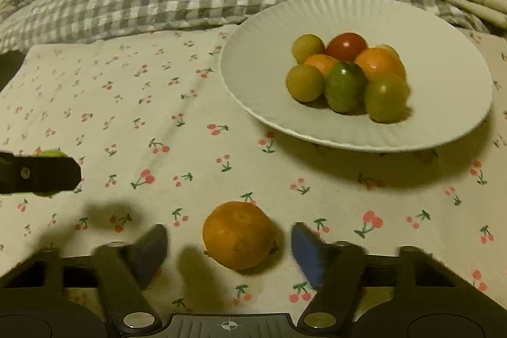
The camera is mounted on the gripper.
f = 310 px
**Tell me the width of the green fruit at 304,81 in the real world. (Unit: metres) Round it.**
0.03 metres

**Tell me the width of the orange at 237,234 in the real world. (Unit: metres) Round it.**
0.04 metres

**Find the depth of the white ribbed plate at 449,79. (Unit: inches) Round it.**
7 inches

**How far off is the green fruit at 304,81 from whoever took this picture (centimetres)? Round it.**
20 centimetres

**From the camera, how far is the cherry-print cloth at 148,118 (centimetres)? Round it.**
26 centimetres

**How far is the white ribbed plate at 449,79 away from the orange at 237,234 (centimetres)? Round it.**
20 centimetres

